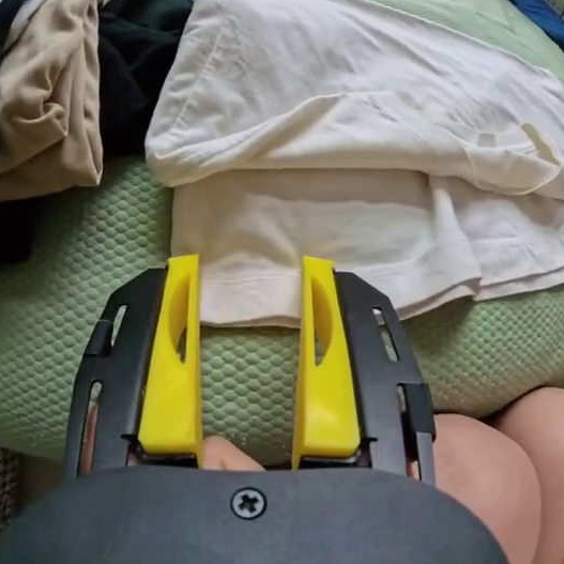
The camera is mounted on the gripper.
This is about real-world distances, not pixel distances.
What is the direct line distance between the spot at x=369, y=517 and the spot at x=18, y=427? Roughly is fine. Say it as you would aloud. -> one hundred eighty-eight millimetres
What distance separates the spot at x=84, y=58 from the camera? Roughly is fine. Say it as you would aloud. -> one hundred six millimetres
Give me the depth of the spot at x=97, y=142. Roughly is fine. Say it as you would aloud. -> one hundred seventeen millimetres
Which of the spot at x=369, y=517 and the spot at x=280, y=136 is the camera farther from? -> the spot at x=280, y=136
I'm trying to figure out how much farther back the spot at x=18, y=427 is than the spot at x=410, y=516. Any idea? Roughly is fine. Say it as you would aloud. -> seventy-three millimetres
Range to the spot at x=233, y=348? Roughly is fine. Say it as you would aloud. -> one hundred forty-six millimetres
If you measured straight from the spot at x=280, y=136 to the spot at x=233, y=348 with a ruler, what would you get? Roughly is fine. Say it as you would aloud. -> one hundred twelve millimetres
